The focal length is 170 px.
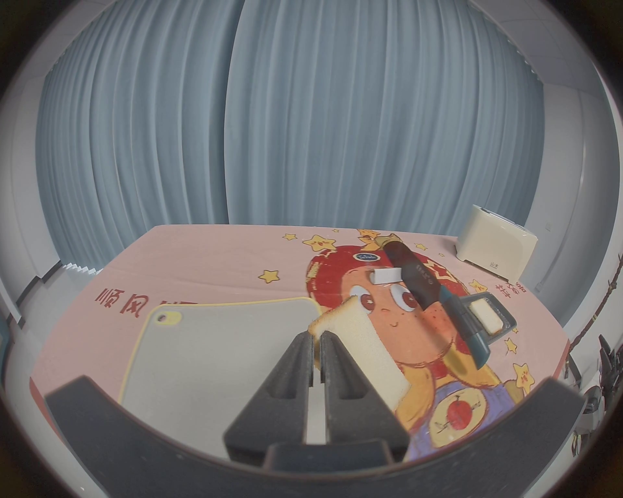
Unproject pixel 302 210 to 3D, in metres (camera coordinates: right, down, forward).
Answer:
(-0.050, -0.227, 0.984)

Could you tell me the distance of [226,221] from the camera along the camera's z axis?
96.3 cm

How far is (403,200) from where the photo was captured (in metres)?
1.010

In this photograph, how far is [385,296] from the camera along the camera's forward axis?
272 mm

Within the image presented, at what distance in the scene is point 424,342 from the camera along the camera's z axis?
19.2cm

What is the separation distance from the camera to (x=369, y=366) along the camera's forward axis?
0.083 m

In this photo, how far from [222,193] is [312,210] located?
53.4 cm

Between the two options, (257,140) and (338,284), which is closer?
(338,284)

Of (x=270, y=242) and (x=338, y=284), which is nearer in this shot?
(x=338, y=284)

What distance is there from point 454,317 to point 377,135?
0.949 metres

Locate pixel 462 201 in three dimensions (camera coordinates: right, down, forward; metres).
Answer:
(1.164, -0.370, 1.009)

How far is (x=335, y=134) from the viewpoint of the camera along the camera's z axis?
0.774 m

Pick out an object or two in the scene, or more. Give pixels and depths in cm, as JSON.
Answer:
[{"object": "bread slice", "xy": [364, 346], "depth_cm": 8.8}]

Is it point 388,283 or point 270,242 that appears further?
point 270,242

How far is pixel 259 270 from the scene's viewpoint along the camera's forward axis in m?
0.306

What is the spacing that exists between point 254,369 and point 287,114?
100.9 centimetres

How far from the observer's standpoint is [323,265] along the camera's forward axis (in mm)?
340

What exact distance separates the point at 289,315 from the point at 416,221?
1208 mm
